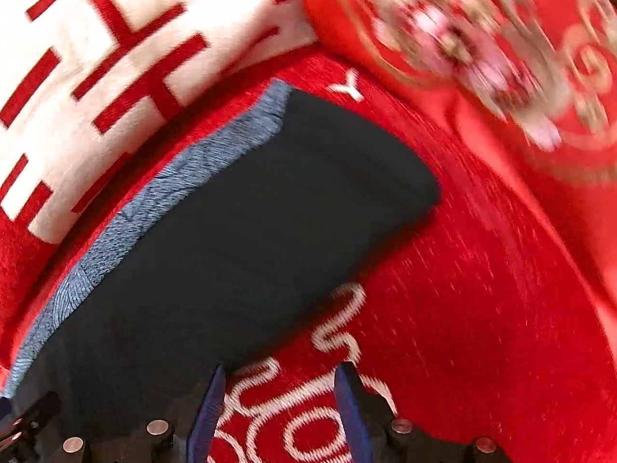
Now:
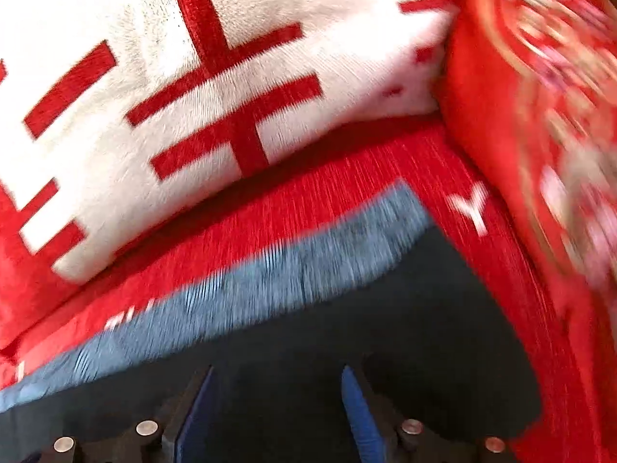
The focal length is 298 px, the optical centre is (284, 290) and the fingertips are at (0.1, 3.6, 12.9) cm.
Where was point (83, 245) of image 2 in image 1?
[51, 201]
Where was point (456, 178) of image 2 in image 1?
[333, 73]
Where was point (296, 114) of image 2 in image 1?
[193, 64]
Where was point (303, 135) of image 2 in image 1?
[202, 78]
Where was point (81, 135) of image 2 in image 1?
[41, 116]
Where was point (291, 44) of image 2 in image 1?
[178, 17]
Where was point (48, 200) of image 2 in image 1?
[20, 172]
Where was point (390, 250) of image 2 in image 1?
[273, 121]
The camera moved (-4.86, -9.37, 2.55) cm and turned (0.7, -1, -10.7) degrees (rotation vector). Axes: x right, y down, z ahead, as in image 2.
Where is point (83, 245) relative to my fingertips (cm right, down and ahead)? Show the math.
Match in image 1: (51, 201)
Lens distortion: too large to triangulate
Depth ≈ 21.1 cm
Right of the camera ≈ -17.3 cm
Down from the camera ≈ -3.9 cm
Offset = (right, down, depth) − fingertips = (-17.3, -3.9, 21.1) − (0.1, 3.6, 12.9) = (-17.4, -7.5, 8.2) cm
If I closed now, would that point be between the fingertips? no
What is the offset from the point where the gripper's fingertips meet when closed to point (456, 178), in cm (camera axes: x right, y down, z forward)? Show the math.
Match in image 1: (333, 73)
Lens distortion: too large to triangulate
Depth ≈ 18.2 cm
Right of the camera ≈ 12.7 cm
Down from the camera ≈ -8.3 cm
Offset = (right, down, depth) − fingertips = (12.7, -8.3, 18.2) − (0.1, 3.6, 12.9) = (12.6, -11.9, 5.3) cm
If I closed now, would that point be between the fingertips? no
